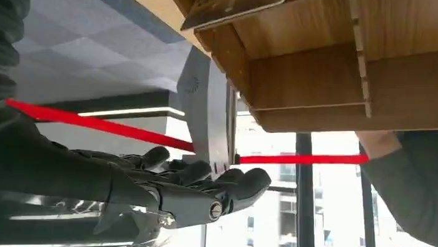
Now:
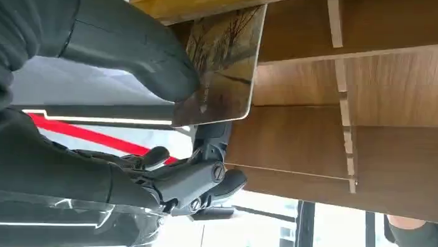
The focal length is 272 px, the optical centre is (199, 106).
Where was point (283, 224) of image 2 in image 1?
[282, 198]
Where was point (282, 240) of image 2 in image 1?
[282, 214]
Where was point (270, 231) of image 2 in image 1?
[272, 203]
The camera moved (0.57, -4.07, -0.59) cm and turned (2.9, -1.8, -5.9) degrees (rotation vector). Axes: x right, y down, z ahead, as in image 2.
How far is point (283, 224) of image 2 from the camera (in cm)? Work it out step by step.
Match in image 1: (282, 198)
Lens distortion: small
Corrected for the turn = (282, 198) rotated by (-2.9, 1.8, 5.9) degrees = (282, 223)
Disparity in x = 282 - 283 = -1 px, too small to triangulate
Depth by eye ≈ 323.6 cm
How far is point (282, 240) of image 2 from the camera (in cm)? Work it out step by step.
Match in image 1: (282, 214)
Lens distortion: small
Corrected for the turn = (282, 214) rotated by (-2.9, 1.8, 5.9) degrees = (281, 240)
Disparity in x = 281 - 282 = -1 px, too small to triangulate
Depth by eye ≈ 318.0 cm
